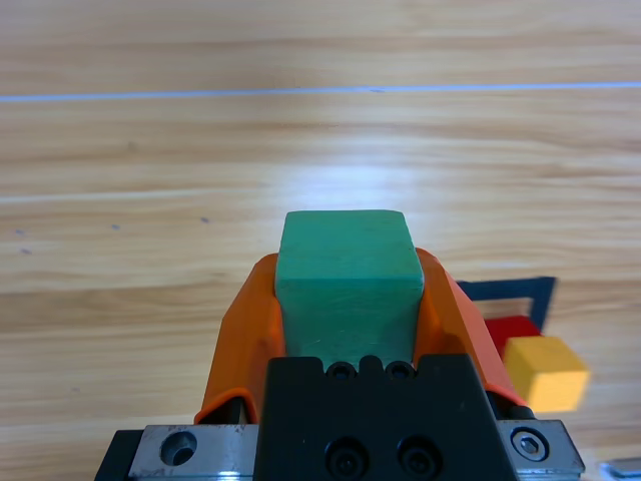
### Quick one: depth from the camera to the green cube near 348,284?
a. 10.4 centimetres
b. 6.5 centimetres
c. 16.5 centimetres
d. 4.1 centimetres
a

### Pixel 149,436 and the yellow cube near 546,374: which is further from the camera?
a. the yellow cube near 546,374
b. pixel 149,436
a

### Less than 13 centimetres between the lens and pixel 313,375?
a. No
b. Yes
b

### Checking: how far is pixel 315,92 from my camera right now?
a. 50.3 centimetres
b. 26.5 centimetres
b

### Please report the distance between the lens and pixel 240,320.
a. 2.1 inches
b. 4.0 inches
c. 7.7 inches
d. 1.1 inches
b

